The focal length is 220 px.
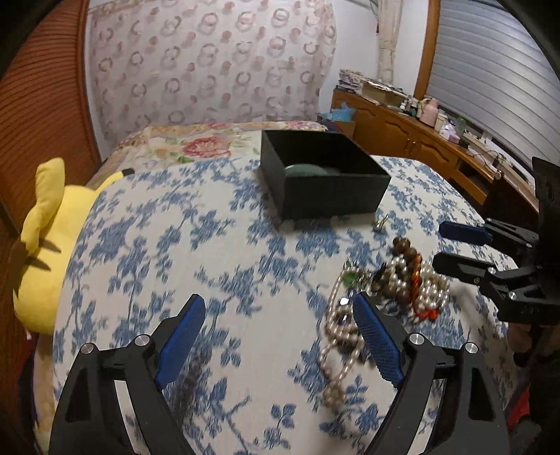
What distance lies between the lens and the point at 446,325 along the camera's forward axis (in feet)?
0.505

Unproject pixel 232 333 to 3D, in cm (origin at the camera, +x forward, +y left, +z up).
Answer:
(14.5, 3.5, -6.9)

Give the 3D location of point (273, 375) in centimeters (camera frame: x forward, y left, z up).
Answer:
(12.6, 0.4, -9.4)

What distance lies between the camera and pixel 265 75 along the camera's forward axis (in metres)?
1.577

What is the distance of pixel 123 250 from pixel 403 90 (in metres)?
2.346

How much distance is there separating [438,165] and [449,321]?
1380mm

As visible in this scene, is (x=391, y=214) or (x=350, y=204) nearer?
(x=350, y=204)

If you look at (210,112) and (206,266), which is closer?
(206,266)

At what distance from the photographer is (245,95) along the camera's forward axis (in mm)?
1674

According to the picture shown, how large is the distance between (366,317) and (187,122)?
7.030 feet

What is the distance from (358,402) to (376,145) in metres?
1.867

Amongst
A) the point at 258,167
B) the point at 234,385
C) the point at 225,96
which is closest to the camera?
the point at 234,385

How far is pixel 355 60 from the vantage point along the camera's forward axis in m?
1.614

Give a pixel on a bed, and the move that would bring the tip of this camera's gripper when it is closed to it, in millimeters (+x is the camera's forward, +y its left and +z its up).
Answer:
[210,245], offset (68, 66, 28)

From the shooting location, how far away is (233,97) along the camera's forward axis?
166.0 cm

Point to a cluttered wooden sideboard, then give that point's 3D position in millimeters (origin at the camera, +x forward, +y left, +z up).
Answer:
(403, 130), at (1264, -916, 807)

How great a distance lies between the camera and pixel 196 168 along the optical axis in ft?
0.955

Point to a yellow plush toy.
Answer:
(46, 238)

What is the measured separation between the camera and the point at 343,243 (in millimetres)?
217

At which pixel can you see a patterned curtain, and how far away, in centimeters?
(210,63), 134.4 centimeters

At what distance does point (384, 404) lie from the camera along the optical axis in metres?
0.109
